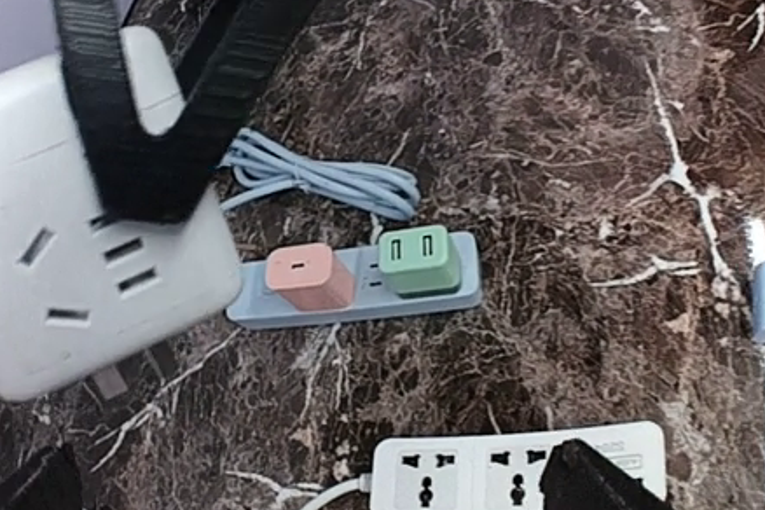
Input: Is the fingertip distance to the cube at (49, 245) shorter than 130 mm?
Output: yes
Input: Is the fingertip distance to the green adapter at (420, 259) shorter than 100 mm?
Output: no
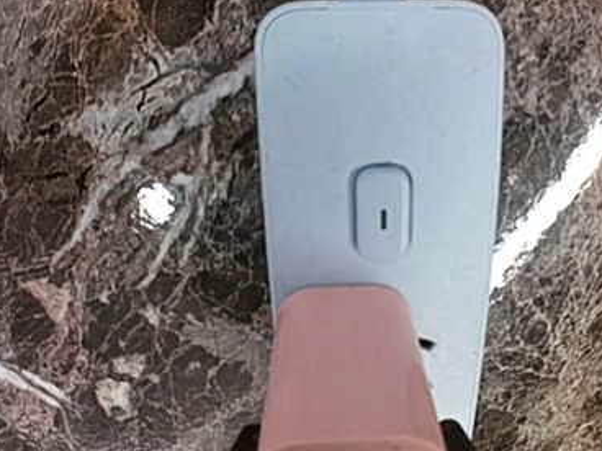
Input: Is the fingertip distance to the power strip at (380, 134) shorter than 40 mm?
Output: no
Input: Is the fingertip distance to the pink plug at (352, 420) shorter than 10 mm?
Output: no
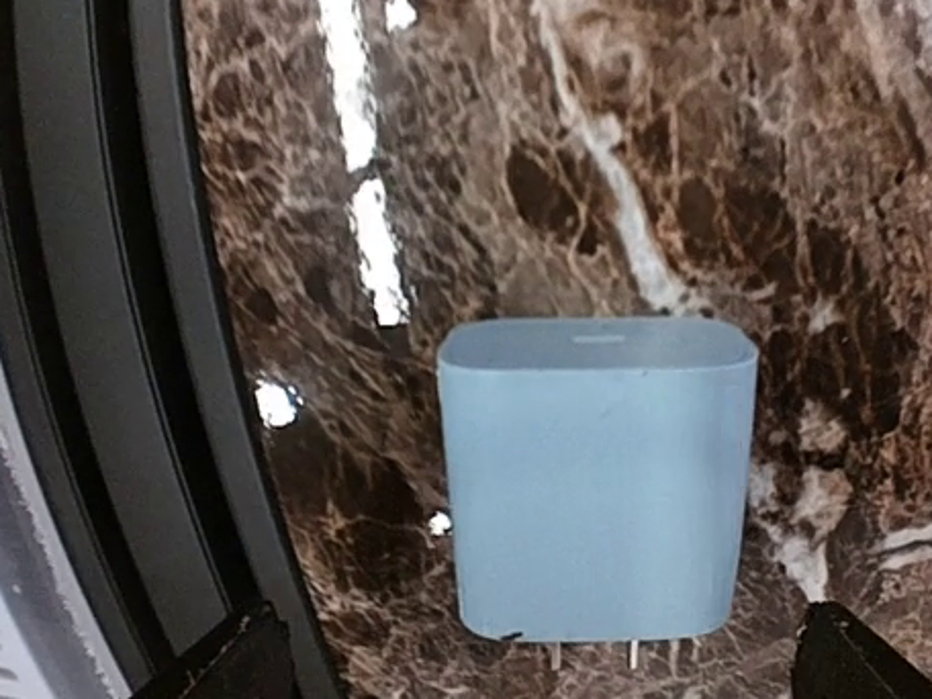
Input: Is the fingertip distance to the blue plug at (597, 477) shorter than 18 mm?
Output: no
